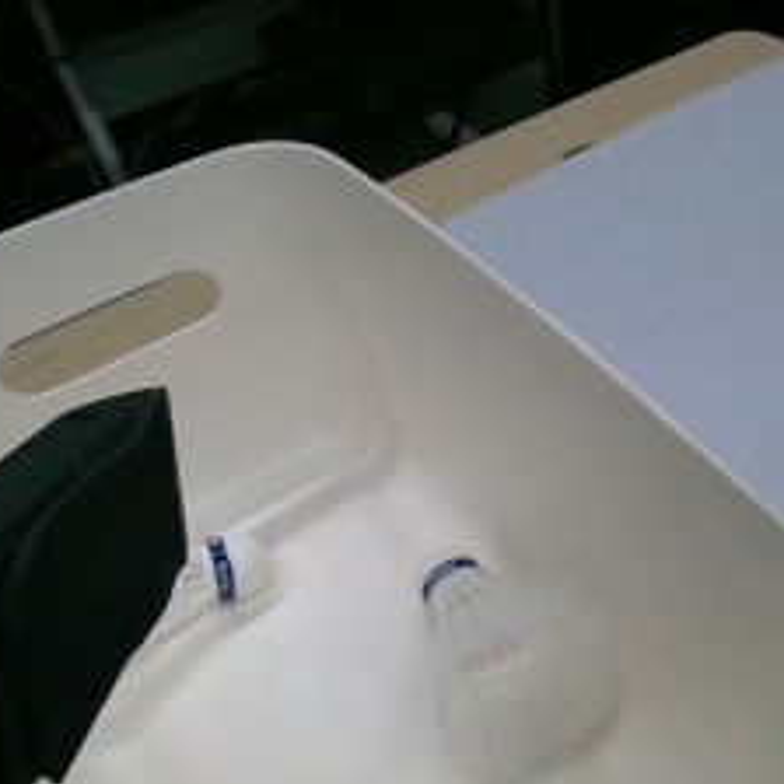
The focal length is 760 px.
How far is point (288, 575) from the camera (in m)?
0.32
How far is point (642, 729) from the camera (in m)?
0.24
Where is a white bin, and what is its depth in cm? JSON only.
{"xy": [407, 425], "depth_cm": 32.8}
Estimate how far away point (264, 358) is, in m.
0.32
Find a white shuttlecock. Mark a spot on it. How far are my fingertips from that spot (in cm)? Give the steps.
Where the fingertips would meet: at (534, 463), depth ~ 11.2 cm
White shuttlecock: at (530, 705), depth ~ 25.8 cm
Forward = object depth - fingertip depth = 25.8 - 11.2 = 14.6 cm
Right of the fingertips ~ 1.3 cm
Down from the fingertips ~ 9.1 cm
Total distance = sqrt(forward**2 + right**2 + down**2) = sqrt(14.6**2 + 1.3**2 + 9.1**2) = 17.3 cm
